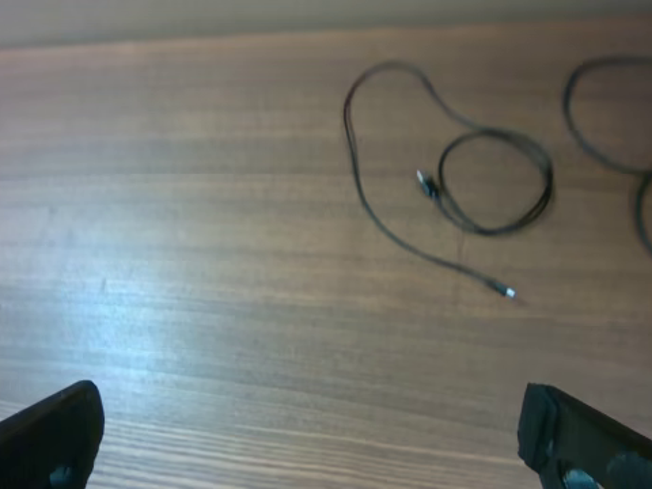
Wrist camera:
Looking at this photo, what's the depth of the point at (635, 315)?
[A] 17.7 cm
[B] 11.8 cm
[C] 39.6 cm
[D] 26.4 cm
[C] 39.6 cm
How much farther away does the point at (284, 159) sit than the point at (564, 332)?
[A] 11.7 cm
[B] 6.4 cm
[A] 11.7 cm
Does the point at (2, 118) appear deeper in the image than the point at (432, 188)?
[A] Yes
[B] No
[A] Yes
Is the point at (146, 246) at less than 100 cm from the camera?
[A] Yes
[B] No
[A] Yes
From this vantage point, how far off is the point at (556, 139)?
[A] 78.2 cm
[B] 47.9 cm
[B] 47.9 cm
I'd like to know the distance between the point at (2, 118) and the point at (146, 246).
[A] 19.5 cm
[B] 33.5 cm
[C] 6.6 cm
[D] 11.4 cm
[B] 33.5 cm
